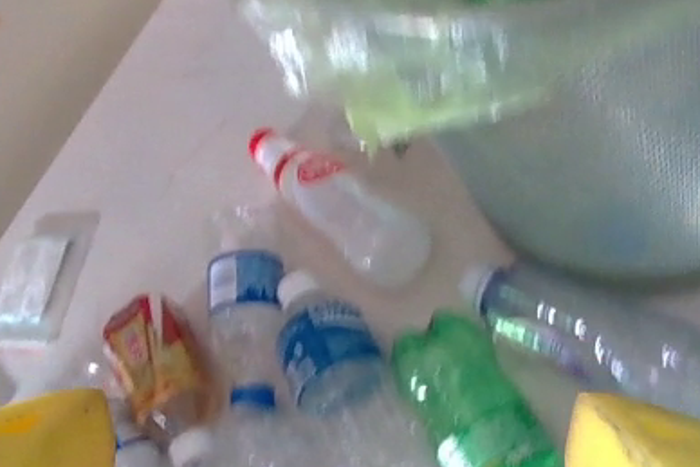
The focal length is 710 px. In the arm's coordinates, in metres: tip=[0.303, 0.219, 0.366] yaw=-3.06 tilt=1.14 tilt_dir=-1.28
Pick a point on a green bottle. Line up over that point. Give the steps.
Green bottle: at (500, 462)
Going straight down, the gripper lands: below the image
Error right in the image ≈ -0.038 m
Error up in the image ≈ 0.066 m
Image right, in the arm's axes = (cos(yaw), sin(yaw)) = (cos(-3.06), sin(-3.06)) = (-0.997, -0.082)
Image up, in the arm's axes = (-sin(yaw), cos(yaw)) = (0.082, -0.997)
Move = error right · image right + error up · image up = -0.038 · (-0.997, -0.082) + 0.066 · (0.082, -0.997) = (0.043, -0.063) m
Target = tip + move = (0.303, 0.219) + (0.043, -0.063) = (0.346, 0.156) m
Length of the move = √(0.043² + (-0.063)²) = 0.076 m
Already lined up (within 0.02 m)? 0.076 ≥ 0.02, so no
